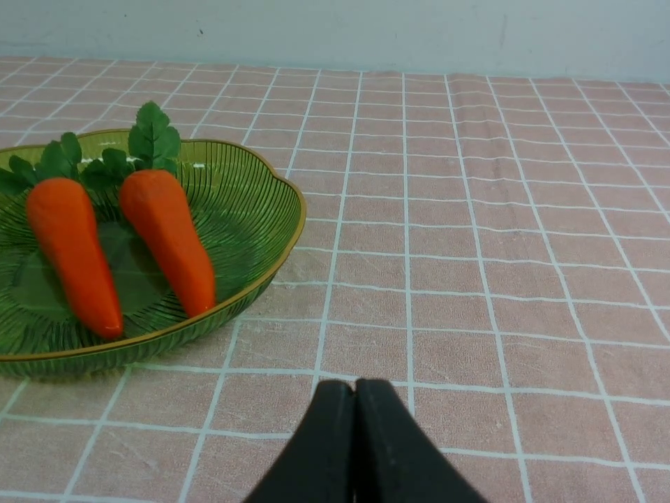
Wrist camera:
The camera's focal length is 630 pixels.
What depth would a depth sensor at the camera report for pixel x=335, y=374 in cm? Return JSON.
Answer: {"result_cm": 33.7}
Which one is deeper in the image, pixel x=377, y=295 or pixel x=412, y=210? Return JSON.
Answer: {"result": "pixel x=412, y=210"}
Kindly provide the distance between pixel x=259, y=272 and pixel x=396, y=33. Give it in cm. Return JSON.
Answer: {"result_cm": 45.6}
